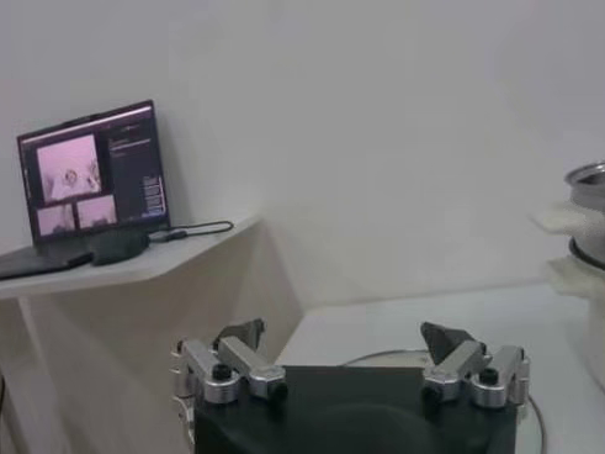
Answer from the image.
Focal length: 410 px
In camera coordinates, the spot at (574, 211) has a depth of 36 centimetres.
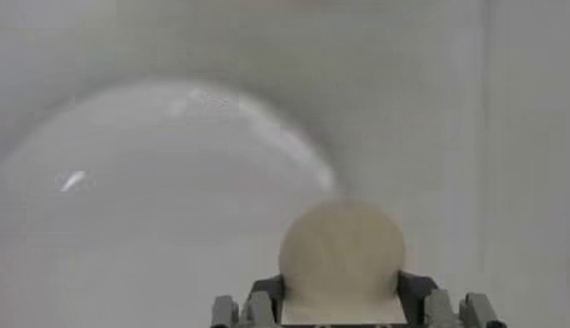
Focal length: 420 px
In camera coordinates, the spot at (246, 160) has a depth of 39 centimetres.
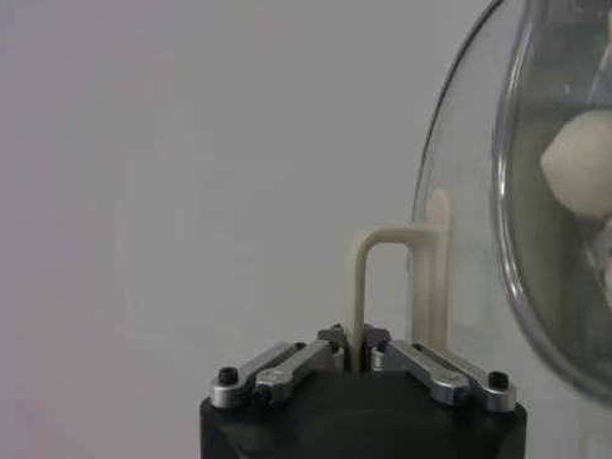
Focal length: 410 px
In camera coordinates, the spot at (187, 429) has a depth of 56 centimetres.
